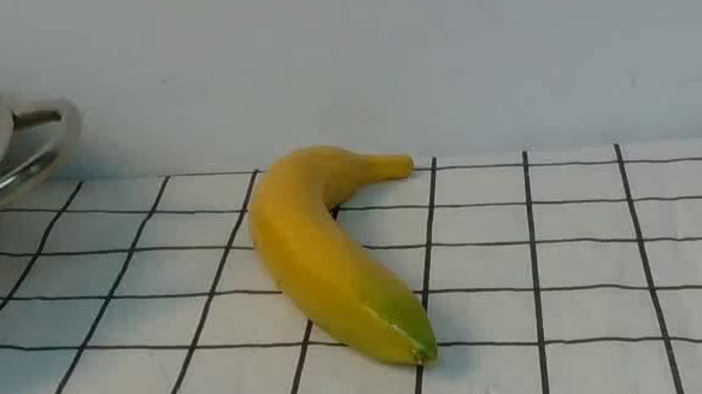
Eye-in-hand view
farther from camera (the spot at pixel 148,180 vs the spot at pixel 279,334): the spot at pixel 148,180
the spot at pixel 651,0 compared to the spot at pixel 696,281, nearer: the spot at pixel 696,281
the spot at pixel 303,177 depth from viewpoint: 53 cm
